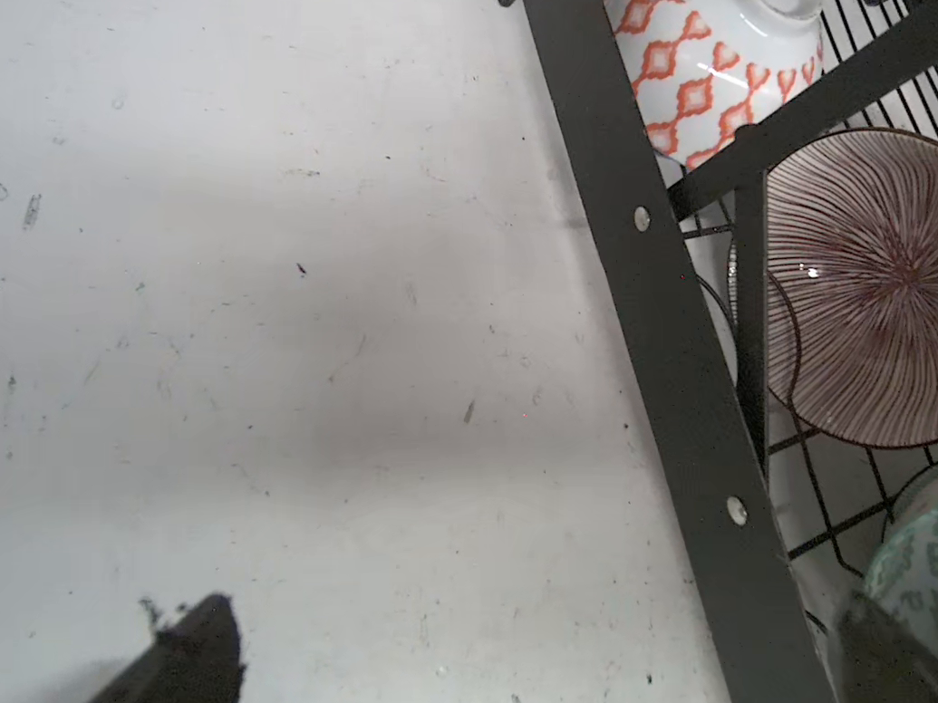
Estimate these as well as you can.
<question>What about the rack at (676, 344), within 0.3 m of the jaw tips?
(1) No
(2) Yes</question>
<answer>2</answer>
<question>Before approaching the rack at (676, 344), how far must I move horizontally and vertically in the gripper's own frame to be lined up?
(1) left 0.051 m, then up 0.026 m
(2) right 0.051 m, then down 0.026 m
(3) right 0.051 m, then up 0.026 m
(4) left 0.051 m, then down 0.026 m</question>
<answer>2</answer>
